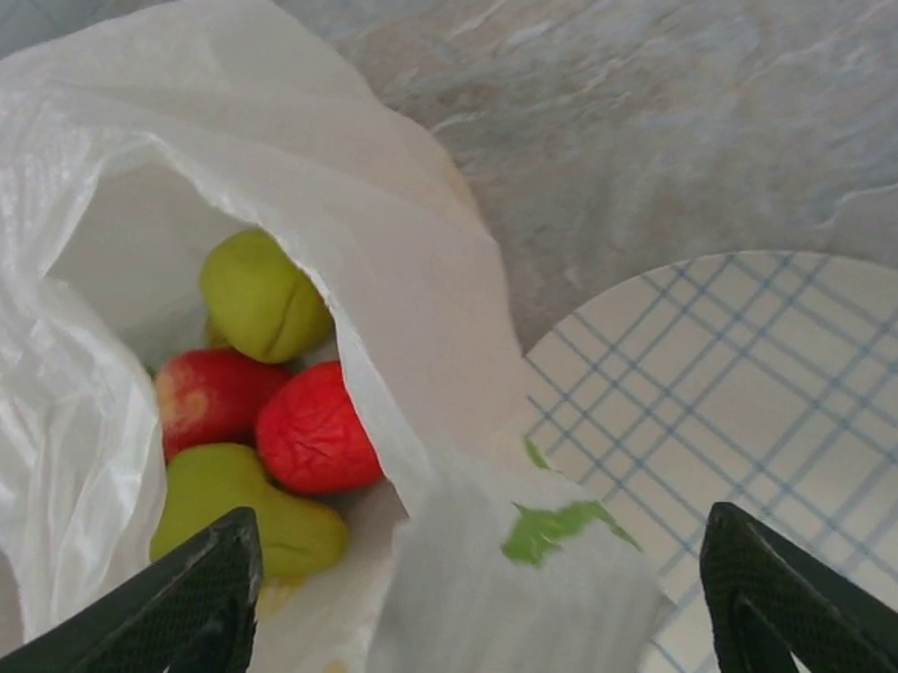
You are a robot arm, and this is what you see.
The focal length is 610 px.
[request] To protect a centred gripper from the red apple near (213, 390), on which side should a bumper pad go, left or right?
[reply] left
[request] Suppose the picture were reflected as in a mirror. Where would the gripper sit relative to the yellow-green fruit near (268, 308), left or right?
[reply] left
